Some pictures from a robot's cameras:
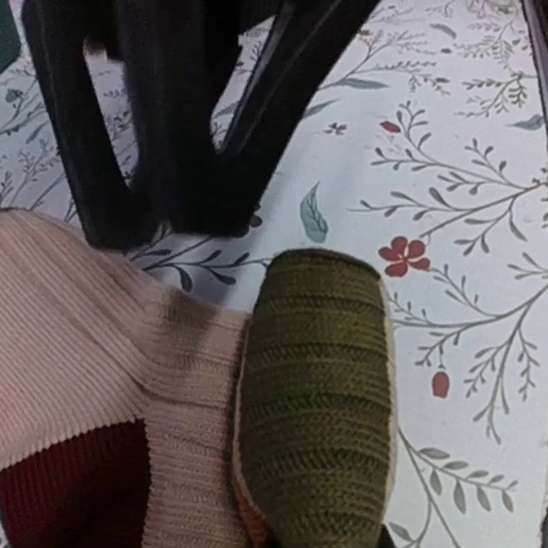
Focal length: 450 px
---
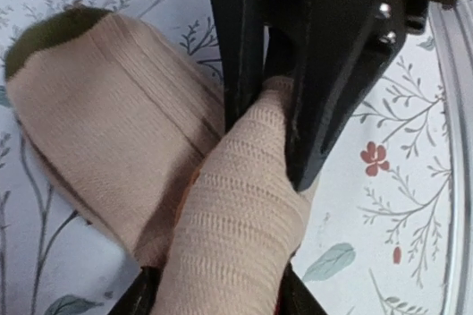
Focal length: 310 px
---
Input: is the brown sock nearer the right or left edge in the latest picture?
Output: left
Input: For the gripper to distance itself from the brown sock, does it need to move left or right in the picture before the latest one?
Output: right
